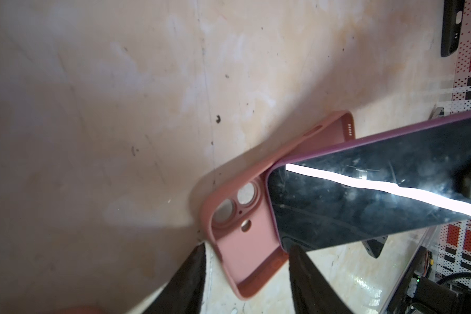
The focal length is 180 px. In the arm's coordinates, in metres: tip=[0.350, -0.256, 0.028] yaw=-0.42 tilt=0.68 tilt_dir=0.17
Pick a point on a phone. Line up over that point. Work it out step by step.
Phone: at (360, 212)
Where the gripper would land: (230, 241)
Error right in the image ≈ 0.077 m
Error up in the image ≈ 0.012 m
Image right, in the arm's axes = (cos(yaw), sin(yaw)) = (cos(-0.42), sin(-0.42)) = (0.913, -0.408)
Image up, in the arm's axes = (-sin(yaw), cos(yaw)) = (0.408, 0.913)
Move = error right · image right + error up · image up = 0.077 · (0.913, -0.408) + 0.012 · (0.408, 0.913) = (0.075, -0.020) m
Target = tip + move = (0.350, -0.256) + (0.075, -0.020) = (0.425, -0.276) m
Length of the move = √(0.075² + (-0.020)²) = 0.078 m
Already lined up (within 0.02 m)? 0.078 ≥ 0.02, so no
